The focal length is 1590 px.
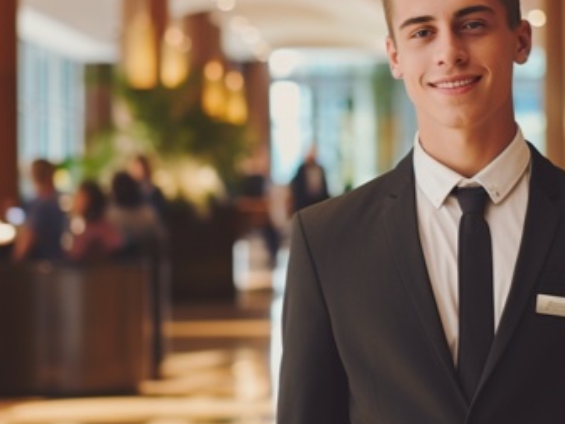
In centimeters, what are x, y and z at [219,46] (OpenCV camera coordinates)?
(-140, -367, 3523)

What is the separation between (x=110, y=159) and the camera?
1906cm

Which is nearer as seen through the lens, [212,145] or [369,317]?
[369,317]

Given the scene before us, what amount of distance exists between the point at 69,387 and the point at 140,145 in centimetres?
915

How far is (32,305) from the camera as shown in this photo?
33.5 ft

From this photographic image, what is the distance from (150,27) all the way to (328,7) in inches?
506

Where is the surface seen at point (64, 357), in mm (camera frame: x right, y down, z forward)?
(-1391, 930, 10232)

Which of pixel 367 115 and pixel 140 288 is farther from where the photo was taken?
pixel 367 115

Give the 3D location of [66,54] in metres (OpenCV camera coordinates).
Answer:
(-4.44, -3.23, 32.83)

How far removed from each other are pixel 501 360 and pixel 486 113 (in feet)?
0.98

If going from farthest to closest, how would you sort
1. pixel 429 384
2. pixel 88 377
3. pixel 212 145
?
pixel 212 145
pixel 88 377
pixel 429 384

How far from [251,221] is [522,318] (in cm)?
2248

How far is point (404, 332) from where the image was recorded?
6.29 ft

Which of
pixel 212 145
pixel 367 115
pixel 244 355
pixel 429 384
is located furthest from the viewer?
pixel 367 115

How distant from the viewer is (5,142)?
13.6m

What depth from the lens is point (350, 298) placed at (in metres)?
1.98

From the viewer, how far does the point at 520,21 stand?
2002 millimetres

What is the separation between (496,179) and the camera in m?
1.95

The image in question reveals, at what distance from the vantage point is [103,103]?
104 ft

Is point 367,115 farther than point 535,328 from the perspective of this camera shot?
Yes

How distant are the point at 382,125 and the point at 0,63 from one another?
35.9 meters

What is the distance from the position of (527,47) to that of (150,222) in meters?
10.1

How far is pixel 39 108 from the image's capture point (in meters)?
30.2
